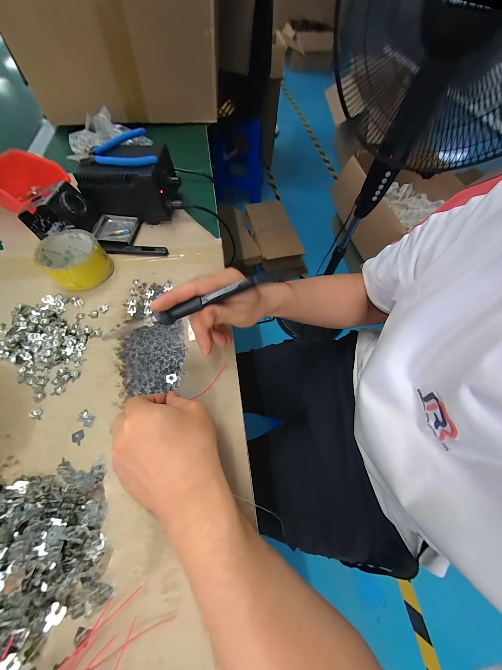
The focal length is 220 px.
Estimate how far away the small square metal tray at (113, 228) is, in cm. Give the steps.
Endpoints: (94, 226), (137, 232)
Real size ≈ 8.2 cm
Apparent size = sqrt((137 - 94)^2 + (232 - 226)^2) = 43 px
Depth = focal length * real size / apparent size = 220 * 8.2 / 43 = 42.0 cm
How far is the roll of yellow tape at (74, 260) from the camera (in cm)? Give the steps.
Endpoints: (52, 234), (94, 288)
Real size ≈ 11.0 cm
Apparent size = sqrt((94 - 52)^2 + (288 - 234)^2) = 68 px
Depth = focal length * real size / apparent size = 220 * 11.0 / 68 = 35.6 cm
